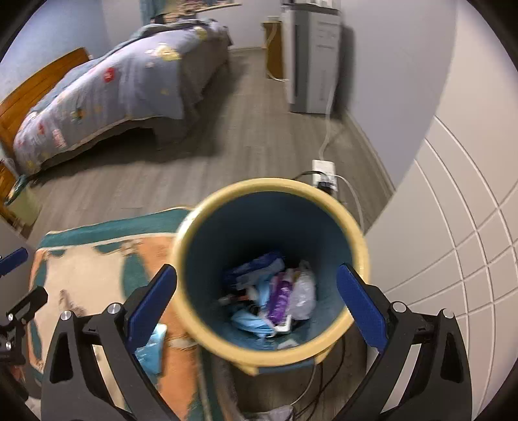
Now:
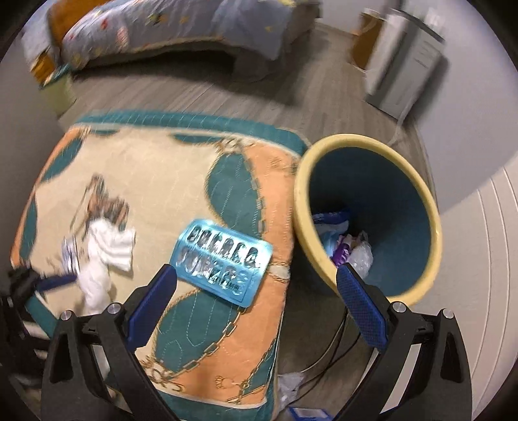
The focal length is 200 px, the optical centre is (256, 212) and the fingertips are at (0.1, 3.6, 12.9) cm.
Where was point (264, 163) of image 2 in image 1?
[152, 254]
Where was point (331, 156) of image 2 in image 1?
[217, 216]
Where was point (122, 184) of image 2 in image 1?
[77, 295]
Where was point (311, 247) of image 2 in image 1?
[193, 329]
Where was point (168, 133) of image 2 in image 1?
[92, 246]
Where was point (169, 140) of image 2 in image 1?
[94, 252]
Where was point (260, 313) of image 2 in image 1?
[174, 376]
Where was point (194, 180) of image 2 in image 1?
[113, 283]
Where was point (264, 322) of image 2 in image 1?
[179, 382]
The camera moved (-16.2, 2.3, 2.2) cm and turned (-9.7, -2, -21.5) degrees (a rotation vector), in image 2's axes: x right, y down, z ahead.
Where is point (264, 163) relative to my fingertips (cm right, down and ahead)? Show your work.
Same point in image 1: (152, 254)
Lens distortion: too large to triangulate
Estimated depth ≈ 25.3 cm
Right of the camera = (x - centre x) × depth / focal length = (264 - 256) × 25.3 / 200 = 1.0 cm
Down from the camera = (y - centre y) × depth / focal length = (163 - 212) × 25.3 / 200 = -6.2 cm
From the fingertips = (right, down, depth) - fingertips = (1.0, -6.2, 25.3) - (0.1, 3.6, 12.9) = (0.9, -9.8, 12.4) cm
Between the fingers? no
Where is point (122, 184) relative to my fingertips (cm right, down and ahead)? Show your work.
Same point in image 1: (77, 295)
Lens distortion: too large to triangulate
Estimated depth ≈ 23.8 cm
Right of the camera ≈ -19.3 cm
Down from the camera ≈ -4.0 cm
From the fingertips = (right, down, depth) - fingertips = (-19.3, -4.0, 23.8) - (0.1, 3.6, 12.9) = (-19.4, -7.6, 10.9) cm
Between the fingers? no
